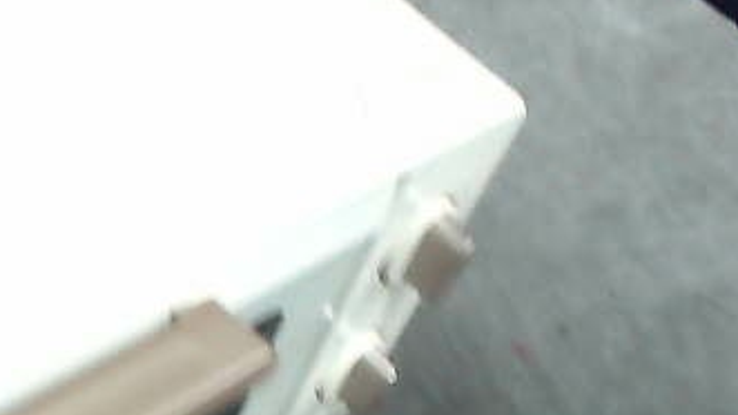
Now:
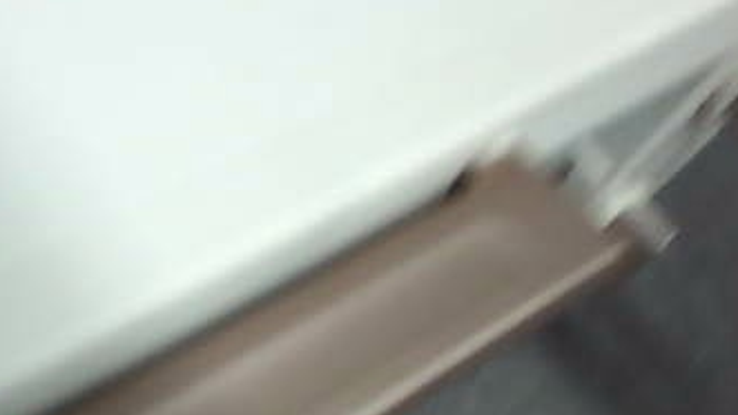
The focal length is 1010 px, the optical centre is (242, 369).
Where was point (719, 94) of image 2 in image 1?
[389, 258]
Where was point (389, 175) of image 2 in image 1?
[113, 310]
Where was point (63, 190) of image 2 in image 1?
out of view
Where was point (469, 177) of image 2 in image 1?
[177, 312]
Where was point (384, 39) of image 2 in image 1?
[112, 231]
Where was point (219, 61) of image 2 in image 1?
[4, 249]
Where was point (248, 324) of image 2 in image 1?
[25, 406]
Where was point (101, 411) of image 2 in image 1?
out of view
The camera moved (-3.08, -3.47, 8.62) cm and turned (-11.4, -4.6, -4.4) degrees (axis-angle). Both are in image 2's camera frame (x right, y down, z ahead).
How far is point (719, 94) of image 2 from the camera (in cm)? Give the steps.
In image 1: (389, 258)
Lens distortion: small
Corrected for the turn = (389, 258) rotated by (11.4, 4.6, 4.4) degrees = (498, 60)
Shift in x = 498 − 719 = -221 px
Pixels from centre = 498 − 242 = 256 px
Depth = (focal length × move right − pixels from centre × move ahead) ÷ shift = (1010 × (-3.08) − 256 × 8.62) ÷ (-221) = (-3110.8 − 2206.72) ÷ (-221) = -5317.52 ÷ (-221) = 24.1 cm
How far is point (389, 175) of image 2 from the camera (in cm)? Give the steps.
In image 1: (113, 310)
Lens distortion: small
Corrected for the turn = (113, 310) rotated by (11.4, 4.6, 4.4) degrees = (205, 97)
Shift in x = 205 − 389 = -184 px
Pixels from centre = 205 − 242 = -37 px
Depth = (focal length × move right − pixels from centre × move ahead) ÷ shift = (1010 × (-3.08) − (-37) × 8.62) ÷ (-184) = (-3110.8 − (-318.94)) ÷ (-184) = -2791.86 ÷ (-184) = 15.2 cm
